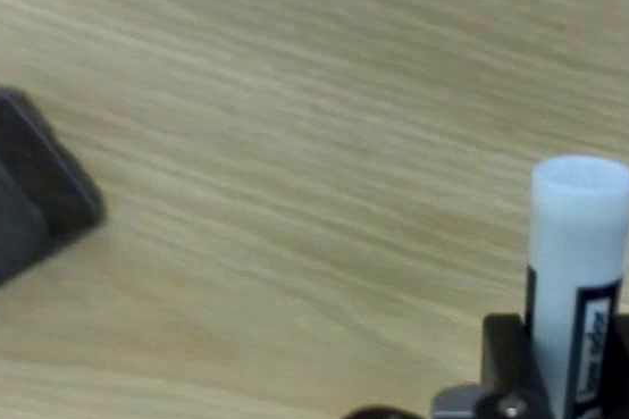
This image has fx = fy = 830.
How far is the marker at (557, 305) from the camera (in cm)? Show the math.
True size ~ 1.6 cm
Endpoints: (527, 301), (612, 315)
Apparent size = sqrt((612 - 527)**2 + (315 - 301)**2) = 86 px
Distance = focal length * true size / apparent size = 830 * 1.6 / 86 = 15.4 cm
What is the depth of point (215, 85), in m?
0.251
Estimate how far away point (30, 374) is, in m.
0.301
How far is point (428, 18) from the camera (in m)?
0.236
